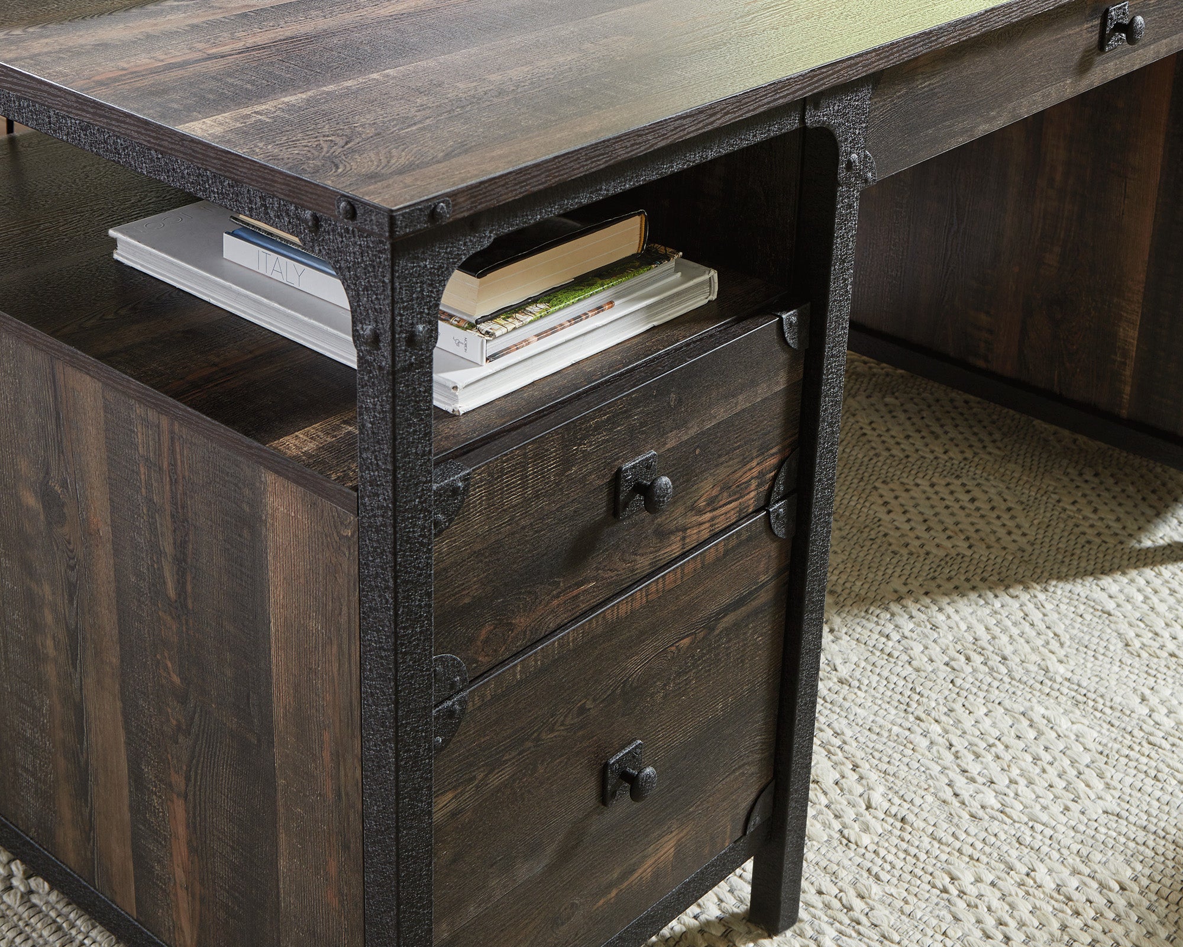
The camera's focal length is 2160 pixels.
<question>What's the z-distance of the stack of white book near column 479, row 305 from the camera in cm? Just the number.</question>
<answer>169</answer>
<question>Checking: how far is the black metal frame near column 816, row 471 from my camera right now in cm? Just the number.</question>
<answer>193</answer>
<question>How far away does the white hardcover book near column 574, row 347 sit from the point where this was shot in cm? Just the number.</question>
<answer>174</answer>
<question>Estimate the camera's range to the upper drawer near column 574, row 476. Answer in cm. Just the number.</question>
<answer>169</answer>
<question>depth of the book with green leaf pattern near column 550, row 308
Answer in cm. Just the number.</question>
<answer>173</answer>
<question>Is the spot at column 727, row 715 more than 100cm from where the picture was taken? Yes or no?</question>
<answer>yes</answer>
